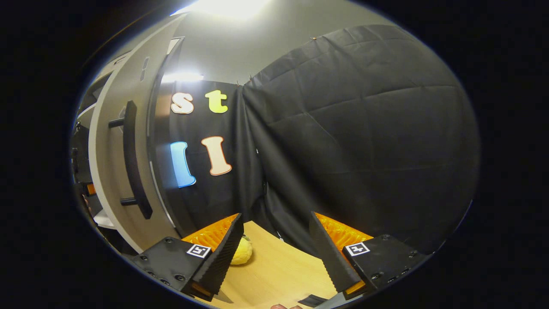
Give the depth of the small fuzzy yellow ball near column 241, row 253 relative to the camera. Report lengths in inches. Approx. 16.4 in.
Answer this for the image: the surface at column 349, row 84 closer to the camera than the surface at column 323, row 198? Yes.
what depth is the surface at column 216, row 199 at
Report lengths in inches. Approx. 31.5 in.
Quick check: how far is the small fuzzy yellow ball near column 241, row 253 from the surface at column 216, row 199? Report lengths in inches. Approx. 18.7 in.
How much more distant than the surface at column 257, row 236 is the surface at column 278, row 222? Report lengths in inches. Approx. 9.9 in.
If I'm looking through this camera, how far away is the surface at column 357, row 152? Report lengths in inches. Approx. 20.9 in.
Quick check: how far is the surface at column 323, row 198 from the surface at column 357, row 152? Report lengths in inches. Approx. 13.8 in.
